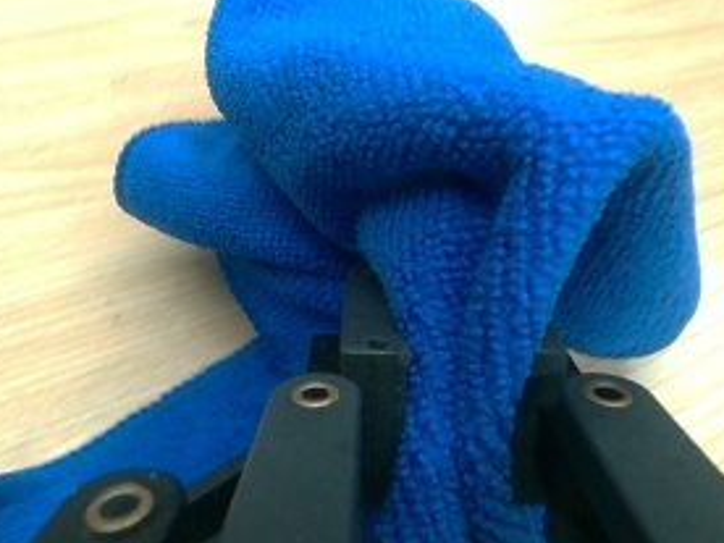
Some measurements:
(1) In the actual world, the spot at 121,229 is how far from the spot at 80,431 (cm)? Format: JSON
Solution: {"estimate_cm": 6.2}
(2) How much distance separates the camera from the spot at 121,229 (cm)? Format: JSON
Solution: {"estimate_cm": 17.2}
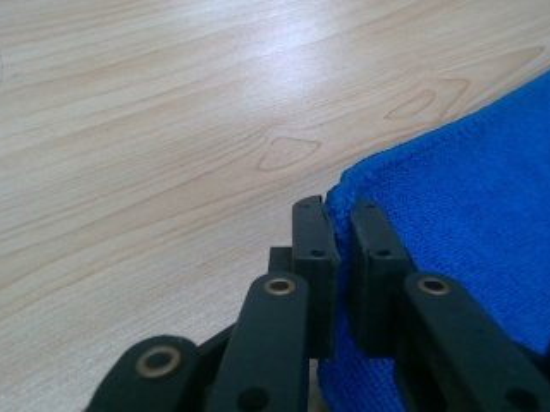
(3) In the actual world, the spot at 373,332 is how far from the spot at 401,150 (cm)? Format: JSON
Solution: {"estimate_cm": 10.1}
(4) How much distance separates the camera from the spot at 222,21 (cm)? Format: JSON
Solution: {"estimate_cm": 20.8}
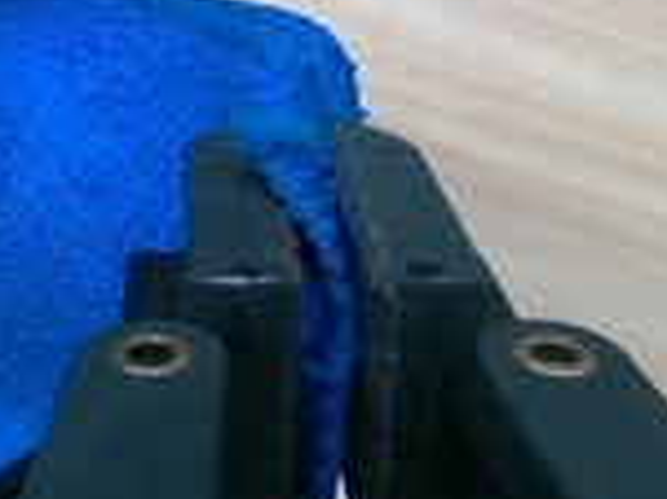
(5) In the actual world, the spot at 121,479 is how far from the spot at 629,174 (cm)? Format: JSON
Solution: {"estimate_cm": 23.8}
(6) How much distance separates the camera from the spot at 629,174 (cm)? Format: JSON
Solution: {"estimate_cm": 27.2}
